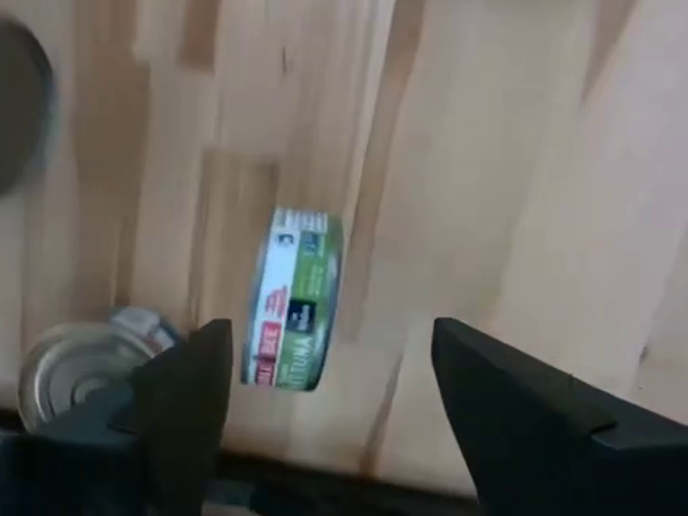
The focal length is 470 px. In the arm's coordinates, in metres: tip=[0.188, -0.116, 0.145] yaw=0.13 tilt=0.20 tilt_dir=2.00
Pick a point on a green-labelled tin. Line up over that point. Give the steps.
Green-labelled tin: at (296, 303)
Spot straight below the gripper: (334, 282)
Offset right in the image ≈ -0.014 m
Offset up in the image ≈ -0.007 m
Image right, in the arm's axes = (cos(yaw), sin(yaw)) = (cos(0.13), sin(0.13)) = (0.992, 0.130)
Image up, in the arm's axes = (-sin(yaw), cos(yaw)) = (-0.130, 0.992)
Move = offset right × image right + offset up × image up = -0.014 × (0.992, 0.130) + (-0.007) × (-0.130, 0.992) = (-0.013, -0.009) m
Target = tip + move = (0.188, -0.116) + (-0.013, -0.009) = (0.175, -0.125) m
Distance to move = √((-0.013)² + (-0.009)²) = 0.016 m
Already lined up (within 0.02 m)? 0.016 < 0.02, so yes
